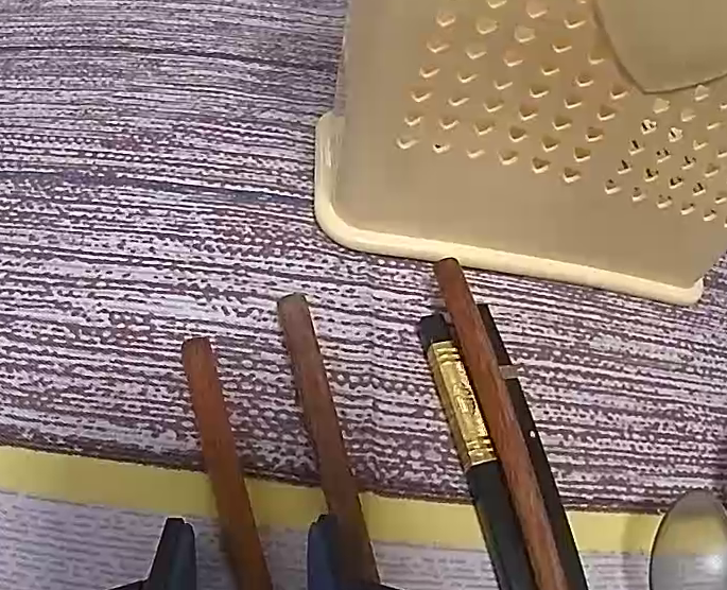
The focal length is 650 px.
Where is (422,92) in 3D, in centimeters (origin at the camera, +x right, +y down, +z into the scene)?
(1.4, -4.6, 14.3)

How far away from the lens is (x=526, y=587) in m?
0.125

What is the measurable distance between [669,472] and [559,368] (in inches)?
1.66

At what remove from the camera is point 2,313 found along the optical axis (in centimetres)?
14.3

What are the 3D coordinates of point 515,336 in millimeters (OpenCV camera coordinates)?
(41, 11, 174)

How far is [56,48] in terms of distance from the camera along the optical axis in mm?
218

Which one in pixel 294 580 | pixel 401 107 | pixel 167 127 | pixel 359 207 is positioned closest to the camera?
pixel 294 580

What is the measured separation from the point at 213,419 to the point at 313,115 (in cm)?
12.0

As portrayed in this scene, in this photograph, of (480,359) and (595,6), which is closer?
(595,6)

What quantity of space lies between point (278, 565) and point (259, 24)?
0.209 m

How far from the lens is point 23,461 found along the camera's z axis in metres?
0.122

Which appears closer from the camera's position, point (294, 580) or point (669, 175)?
point (294, 580)

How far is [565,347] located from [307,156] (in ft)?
0.315

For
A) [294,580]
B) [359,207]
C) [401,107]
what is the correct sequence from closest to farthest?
[294,580]
[401,107]
[359,207]

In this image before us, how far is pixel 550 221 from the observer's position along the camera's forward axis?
0.576ft

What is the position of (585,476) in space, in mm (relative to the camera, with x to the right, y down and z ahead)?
(56, 43, 151)

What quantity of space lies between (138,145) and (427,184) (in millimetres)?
90

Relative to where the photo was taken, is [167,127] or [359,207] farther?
[167,127]

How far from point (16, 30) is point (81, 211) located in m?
0.119

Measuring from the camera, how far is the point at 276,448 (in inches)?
5.45

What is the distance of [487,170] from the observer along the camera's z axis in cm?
16.2

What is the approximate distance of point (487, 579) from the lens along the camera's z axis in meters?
0.130

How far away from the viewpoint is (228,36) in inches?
9.42
